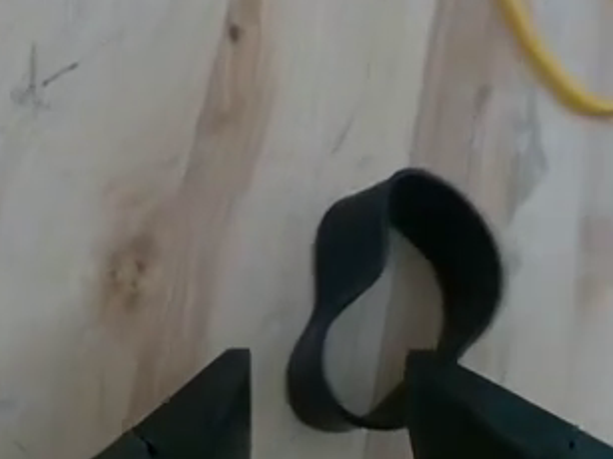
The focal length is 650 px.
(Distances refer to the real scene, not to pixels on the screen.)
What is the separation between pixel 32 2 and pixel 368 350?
0.313 feet

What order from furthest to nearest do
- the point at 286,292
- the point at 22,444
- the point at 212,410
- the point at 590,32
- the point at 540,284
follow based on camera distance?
the point at 590,32, the point at 540,284, the point at 286,292, the point at 22,444, the point at 212,410

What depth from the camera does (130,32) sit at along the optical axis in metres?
0.130

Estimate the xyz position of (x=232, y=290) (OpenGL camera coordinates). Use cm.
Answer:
(-1.5, -1.2, -12.5)

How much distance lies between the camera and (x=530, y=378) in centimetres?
14.4

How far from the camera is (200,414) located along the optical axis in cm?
7.7

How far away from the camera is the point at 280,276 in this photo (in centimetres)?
12.9

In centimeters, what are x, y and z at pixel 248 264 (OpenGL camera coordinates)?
(-1.2, -0.7, -12.7)

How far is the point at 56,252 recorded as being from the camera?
0.115 meters

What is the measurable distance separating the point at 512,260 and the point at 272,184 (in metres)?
0.058

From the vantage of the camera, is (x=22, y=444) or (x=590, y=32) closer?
(x=22, y=444)

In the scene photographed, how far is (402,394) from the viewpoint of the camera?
0.130m

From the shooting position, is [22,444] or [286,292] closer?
[22,444]

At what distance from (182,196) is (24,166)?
29 mm

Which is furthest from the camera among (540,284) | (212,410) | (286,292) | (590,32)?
(590,32)

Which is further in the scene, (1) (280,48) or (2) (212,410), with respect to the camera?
(1) (280,48)

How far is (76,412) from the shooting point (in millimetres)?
110

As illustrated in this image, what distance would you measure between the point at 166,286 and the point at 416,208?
0.054 m

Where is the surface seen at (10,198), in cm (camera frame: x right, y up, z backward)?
(-5.4, 0.6, -11.4)

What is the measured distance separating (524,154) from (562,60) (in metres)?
0.030

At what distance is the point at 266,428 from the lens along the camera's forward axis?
121 mm

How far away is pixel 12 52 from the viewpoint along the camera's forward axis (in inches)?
4.74
